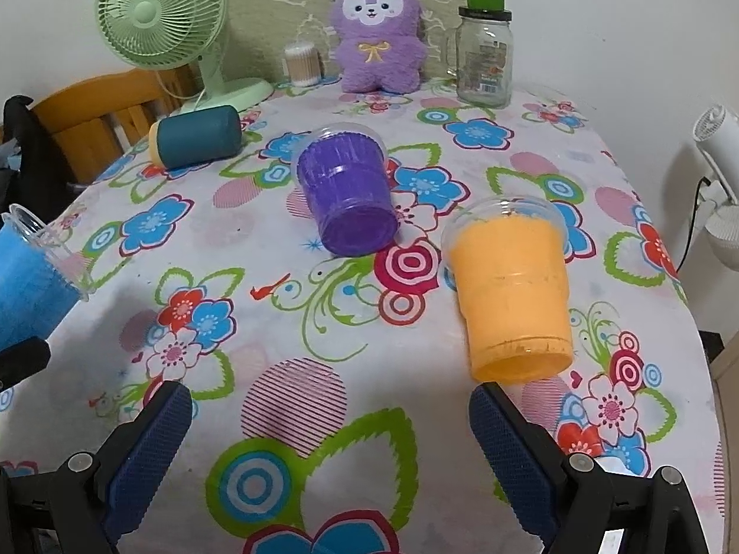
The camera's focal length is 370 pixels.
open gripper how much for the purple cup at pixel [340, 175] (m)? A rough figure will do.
0.06 m.
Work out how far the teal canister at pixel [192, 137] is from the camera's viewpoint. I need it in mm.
382 mm.
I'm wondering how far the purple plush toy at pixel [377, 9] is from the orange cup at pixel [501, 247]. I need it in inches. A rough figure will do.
18 in.
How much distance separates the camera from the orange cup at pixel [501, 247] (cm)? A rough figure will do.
16 cm.
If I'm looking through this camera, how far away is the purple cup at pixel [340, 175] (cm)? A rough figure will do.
24 cm.
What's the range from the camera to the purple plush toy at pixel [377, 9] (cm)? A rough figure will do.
41 cm.
